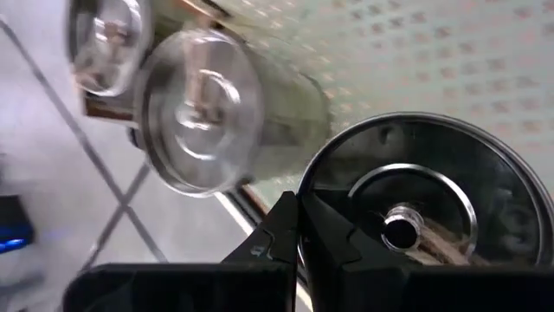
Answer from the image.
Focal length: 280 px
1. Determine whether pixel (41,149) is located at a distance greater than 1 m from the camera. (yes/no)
yes
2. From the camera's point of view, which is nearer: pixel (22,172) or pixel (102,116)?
pixel (102,116)
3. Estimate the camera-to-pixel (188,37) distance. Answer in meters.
0.127 m
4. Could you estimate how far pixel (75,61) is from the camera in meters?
0.171 m
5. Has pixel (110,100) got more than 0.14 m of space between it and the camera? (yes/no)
yes
